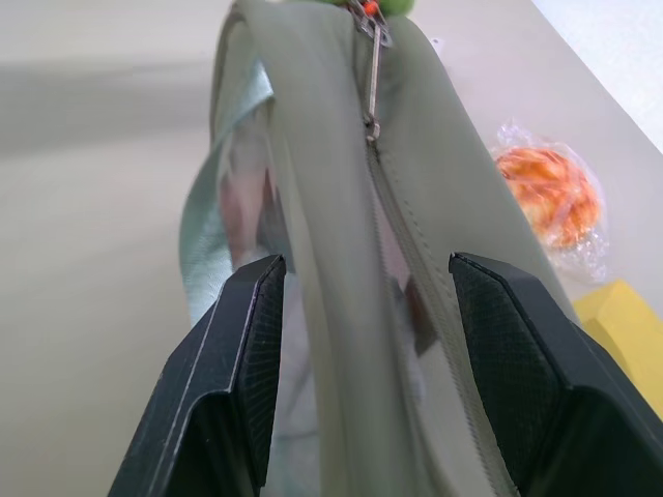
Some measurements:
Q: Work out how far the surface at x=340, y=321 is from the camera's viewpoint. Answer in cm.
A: The surface at x=340, y=321 sits about 8.5 cm away.
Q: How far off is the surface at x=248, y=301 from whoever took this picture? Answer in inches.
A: Roughly 2.9 in.
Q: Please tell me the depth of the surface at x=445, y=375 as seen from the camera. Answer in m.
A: 0.091 m or so.
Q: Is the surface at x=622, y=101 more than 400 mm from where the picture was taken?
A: Yes
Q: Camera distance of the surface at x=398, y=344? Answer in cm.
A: 8.7 cm or so.
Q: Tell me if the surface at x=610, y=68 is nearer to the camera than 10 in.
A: No
